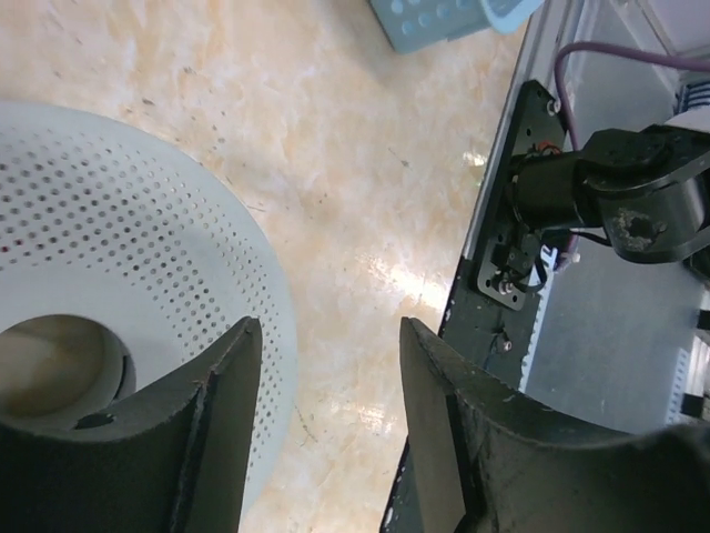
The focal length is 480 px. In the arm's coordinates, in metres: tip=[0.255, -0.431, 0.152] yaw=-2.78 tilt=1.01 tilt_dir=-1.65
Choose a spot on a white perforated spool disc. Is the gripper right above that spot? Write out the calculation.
White perforated spool disc: at (33, 213)
Going straight down, the gripper lands at: (190, 302)
Gap right in the image ≈ -0.078 m
Gap up in the image ≈ 0.037 m
Image right, in the arm's axes = (cos(yaw), sin(yaw)) = (cos(-2.78), sin(-2.78)) = (-0.935, -0.354)
Image up, in the arm's axes = (-sin(yaw), cos(yaw)) = (0.354, -0.935)
Move = gap right * image right + gap up * image up = -0.078 * (-0.935, -0.354) + 0.037 * (0.354, -0.935) = (0.086, -0.007) m
Target = tip + move = (0.255, -0.431) + (0.086, -0.007) = (0.341, -0.438) m
Length of the move = sqrt(0.086^2 + (-0.007)^2) = 0.086 m
Lined up (within 0.02 m)? 0.086 >= 0.02, so no
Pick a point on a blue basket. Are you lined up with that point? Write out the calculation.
Blue basket: at (422, 22)
Going straight down, the gripper lands at: (190, 302)
Gap right in the image ≈ 0.134 m
Gap up in the image ≈ 0.176 m
Image right, in the arm's axes = (cos(yaw), sin(yaw)) = (cos(-2.78), sin(-2.78)) = (-0.935, -0.354)
Image up, in the arm's axes = (-sin(yaw), cos(yaw)) = (0.354, -0.935)
Move = gap right * image right + gap up * image up = 0.134 * (-0.935, -0.354) + 0.176 * (0.354, -0.935) = (-0.063, -0.212) m
Target = tip + move = (0.255, -0.431) + (-0.063, -0.212) = (0.192, -0.643) m
Length of the move = sqrt((-0.063)^2 + (-0.212)^2) = 0.221 m
Lined up (within 0.02 m)? 0.221 >= 0.02, so no
